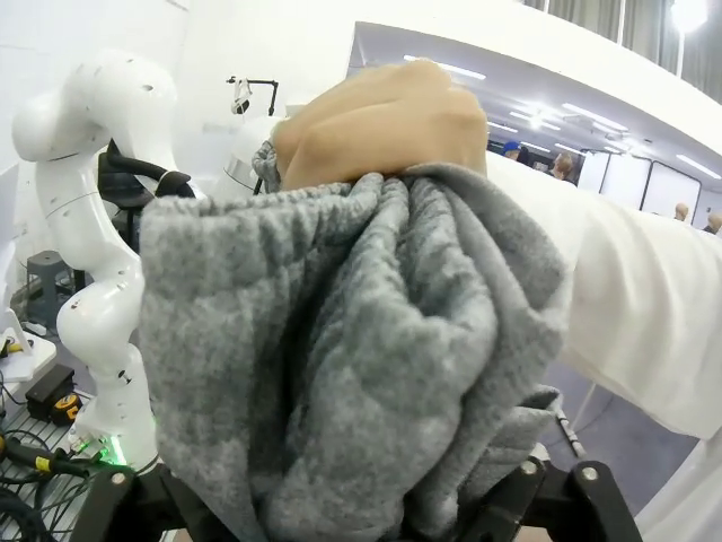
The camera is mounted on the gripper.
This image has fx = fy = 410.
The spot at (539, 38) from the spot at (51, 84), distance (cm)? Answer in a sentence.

Measured in 3D, the distance from the spot at (539, 38) to the spot at (51, 84) is 416.6 cm.

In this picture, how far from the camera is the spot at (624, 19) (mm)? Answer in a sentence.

Along the camera's viewing axis, the spot at (624, 19) is 3117 mm out.

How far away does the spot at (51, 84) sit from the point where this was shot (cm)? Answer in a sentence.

Relative to the camera, the spot at (51, 84) sits at a depth of 195.0 cm.

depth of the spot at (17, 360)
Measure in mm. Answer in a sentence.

In this image, the depth of the spot at (17, 360) is roughly 724 mm.

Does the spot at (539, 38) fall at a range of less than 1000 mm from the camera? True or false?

False

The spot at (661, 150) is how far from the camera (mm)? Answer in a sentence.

In this image, the depth of the spot at (661, 150) is roughly 4381 mm.

